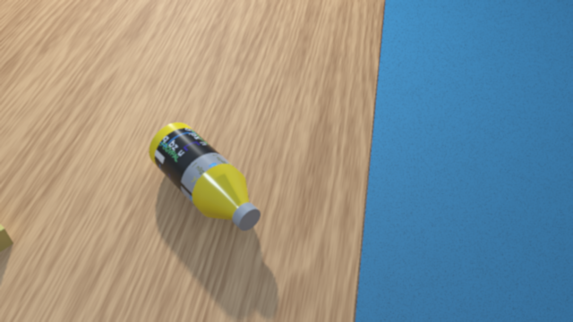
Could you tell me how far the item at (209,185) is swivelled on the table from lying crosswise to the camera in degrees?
51
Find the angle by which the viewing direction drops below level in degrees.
44
